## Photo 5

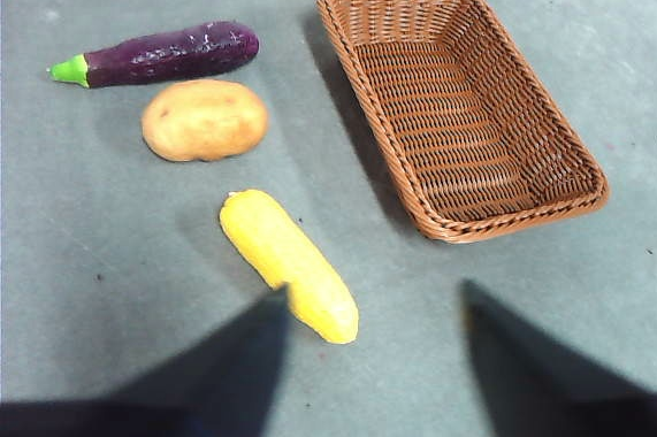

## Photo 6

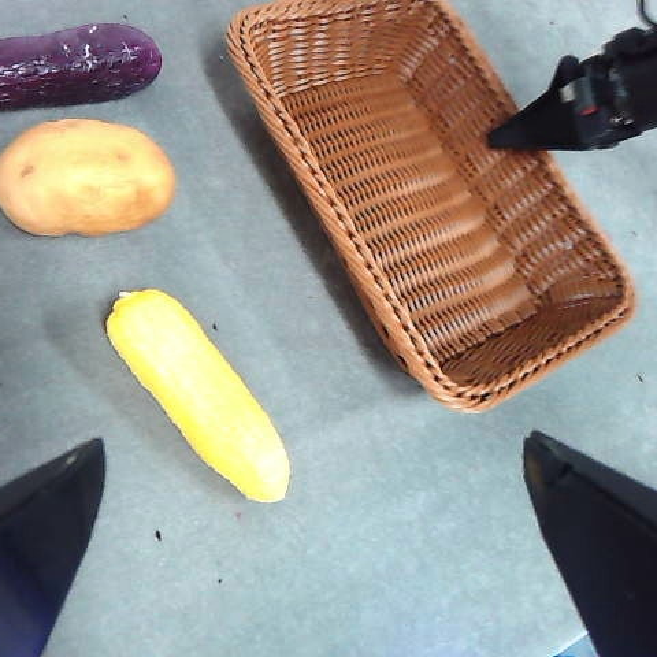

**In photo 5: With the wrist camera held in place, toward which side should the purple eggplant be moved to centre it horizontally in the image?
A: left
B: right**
B

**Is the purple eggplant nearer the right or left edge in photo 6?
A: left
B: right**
A

